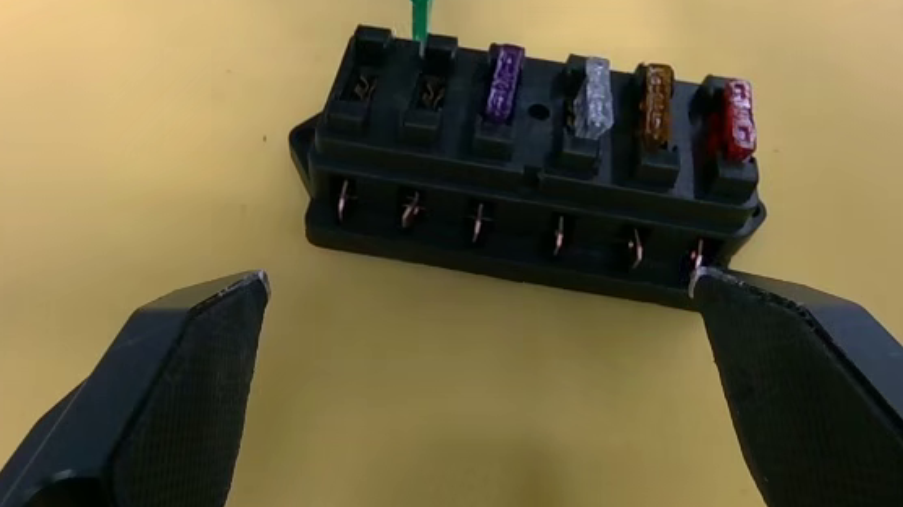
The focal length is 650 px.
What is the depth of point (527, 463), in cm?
11.9
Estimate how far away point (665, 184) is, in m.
0.126
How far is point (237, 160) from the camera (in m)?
0.164
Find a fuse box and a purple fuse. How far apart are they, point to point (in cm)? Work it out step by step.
Fuse box: pixel (575, 173), depth ≈ 12.7 cm
Purple fuse: pixel (510, 54), depth ≈ 13.4 cm
Difference across the image ≈ 2.8 cm
Depth difference = 13.4 - 12.7 = 0.7 cm
Total distance = sqrt(difference across the image^2 + depth difference^2) = sqrt(2.8^2 + 0.7^2) = 2.9 cm
